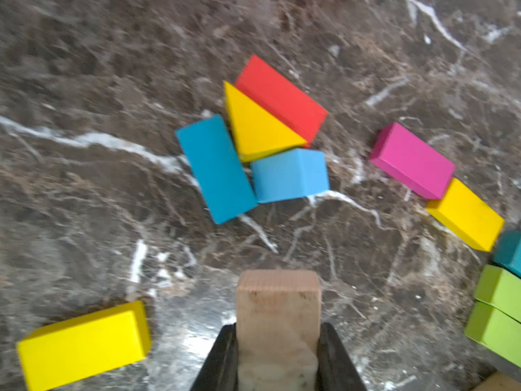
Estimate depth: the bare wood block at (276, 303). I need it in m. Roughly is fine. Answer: 0.08 m
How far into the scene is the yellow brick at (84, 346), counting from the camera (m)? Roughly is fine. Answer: 0.13 m
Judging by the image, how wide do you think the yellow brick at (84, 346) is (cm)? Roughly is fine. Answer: 3 cm
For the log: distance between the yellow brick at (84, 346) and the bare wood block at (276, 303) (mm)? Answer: 132 mm
